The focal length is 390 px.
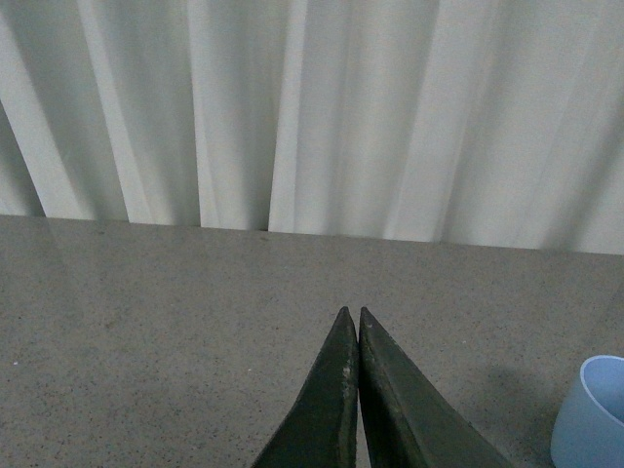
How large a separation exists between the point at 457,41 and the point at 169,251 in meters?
0.533

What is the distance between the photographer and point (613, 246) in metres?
0.665

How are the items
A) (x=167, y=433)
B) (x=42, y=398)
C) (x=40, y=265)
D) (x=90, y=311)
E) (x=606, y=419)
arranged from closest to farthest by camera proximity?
(x=606, y=419), (x=167, y=433), (x=42, y=398), (x=90, y=311), (x=40, y=265)

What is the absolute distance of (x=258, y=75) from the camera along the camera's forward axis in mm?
593

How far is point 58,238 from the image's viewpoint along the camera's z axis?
67.2 cm

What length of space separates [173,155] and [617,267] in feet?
2.532

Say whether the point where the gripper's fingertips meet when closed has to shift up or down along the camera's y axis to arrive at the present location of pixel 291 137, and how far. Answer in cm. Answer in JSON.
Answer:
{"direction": "up", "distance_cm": 17.7}

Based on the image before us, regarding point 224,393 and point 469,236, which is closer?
point 224,393

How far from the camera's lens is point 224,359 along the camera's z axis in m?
0.447

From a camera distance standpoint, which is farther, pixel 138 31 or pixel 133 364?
pixel 138 31

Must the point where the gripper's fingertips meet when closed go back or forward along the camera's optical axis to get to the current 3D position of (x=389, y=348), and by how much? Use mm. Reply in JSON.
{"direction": "back", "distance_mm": 20}

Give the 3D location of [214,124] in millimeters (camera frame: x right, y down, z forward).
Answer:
(-148, -176, 590)

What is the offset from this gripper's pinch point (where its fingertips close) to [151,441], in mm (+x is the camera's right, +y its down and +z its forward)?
(-157, 165, 256)

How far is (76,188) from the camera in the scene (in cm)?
68.2

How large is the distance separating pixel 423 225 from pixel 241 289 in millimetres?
335

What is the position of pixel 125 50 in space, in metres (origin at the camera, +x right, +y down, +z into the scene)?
(-0.263, -0.268, 0.544)

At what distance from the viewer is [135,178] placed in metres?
0.652

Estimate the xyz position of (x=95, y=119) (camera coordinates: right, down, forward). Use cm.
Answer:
(-35.1, -19.5, 62.5)

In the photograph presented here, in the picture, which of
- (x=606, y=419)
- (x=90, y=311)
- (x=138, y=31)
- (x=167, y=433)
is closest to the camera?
(x=606, y=419)

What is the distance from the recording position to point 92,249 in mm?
643

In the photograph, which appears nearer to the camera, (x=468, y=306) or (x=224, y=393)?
(x=224, y=393)

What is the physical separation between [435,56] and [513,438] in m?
0.469

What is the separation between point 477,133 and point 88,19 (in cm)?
57.2

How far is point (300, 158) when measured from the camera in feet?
2.040

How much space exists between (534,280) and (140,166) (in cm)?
65.5

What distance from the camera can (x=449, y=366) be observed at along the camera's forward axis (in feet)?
1.472

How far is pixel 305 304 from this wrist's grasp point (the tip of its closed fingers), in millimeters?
441
